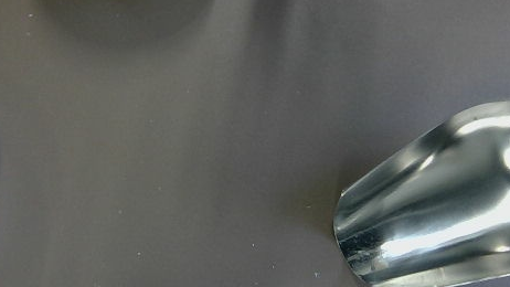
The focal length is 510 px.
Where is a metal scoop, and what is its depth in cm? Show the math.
Pixel: (464, 197)
Opposite edges: (447, 121), (479, 280)
Size in the image = √((479 - 447)² + (280 - 121)²) = 162 px
Physical size ≈ 9.7 cm
Depth = focal length × physical size / size in the image = 510 × 9.7 / 162 = 30.5 cm
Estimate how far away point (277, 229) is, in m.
0.329
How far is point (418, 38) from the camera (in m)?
0.345
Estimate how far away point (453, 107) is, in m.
0.336
